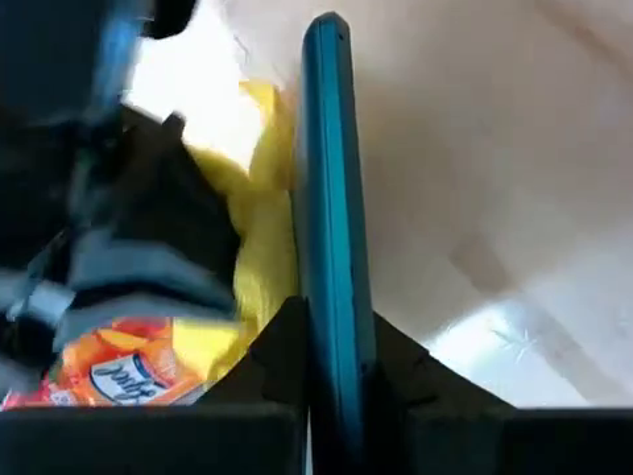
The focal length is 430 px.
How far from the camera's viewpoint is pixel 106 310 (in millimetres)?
151

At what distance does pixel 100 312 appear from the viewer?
0.495 feet

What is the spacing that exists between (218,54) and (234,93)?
23mm

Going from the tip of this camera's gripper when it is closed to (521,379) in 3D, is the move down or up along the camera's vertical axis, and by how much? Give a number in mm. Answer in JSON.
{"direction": "down", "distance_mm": 34}

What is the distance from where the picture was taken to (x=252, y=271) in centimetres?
15.4

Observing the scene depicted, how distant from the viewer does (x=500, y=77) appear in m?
0.128

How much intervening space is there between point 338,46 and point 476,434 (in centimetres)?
6.7

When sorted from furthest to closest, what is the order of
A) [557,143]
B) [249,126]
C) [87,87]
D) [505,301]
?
[249,126], [505,301], [557,143], [87,87]

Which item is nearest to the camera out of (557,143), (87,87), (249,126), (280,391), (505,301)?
(280,391)

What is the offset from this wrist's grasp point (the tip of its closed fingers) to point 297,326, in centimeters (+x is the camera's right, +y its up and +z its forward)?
(-0.6, 0.2, -2.5)

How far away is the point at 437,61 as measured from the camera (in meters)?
0.140

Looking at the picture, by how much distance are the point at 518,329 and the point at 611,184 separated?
0.063 m

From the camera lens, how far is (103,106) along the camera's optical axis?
92mm

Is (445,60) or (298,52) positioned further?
(298,52)

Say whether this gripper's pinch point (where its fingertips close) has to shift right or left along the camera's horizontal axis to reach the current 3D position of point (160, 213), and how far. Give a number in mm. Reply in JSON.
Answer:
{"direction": "left", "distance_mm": 55}

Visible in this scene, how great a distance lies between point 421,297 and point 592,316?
6.8cm

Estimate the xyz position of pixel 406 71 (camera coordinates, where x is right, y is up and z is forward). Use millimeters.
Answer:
(31, 57, 150)

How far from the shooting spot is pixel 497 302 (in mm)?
161

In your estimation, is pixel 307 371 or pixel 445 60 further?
pixel 445 60

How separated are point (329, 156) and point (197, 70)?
0.734 feet

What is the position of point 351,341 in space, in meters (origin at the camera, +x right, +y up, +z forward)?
(0.005, -0.016, 0.067)

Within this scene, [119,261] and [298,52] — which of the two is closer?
[119,261]

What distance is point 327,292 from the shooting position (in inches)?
2.76

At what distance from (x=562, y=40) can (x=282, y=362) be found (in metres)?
0.106

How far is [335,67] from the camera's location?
7.8 cm

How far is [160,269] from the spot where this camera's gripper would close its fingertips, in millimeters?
67

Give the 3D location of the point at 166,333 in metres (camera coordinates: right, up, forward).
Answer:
(-0.135, -0.086, 0.372)
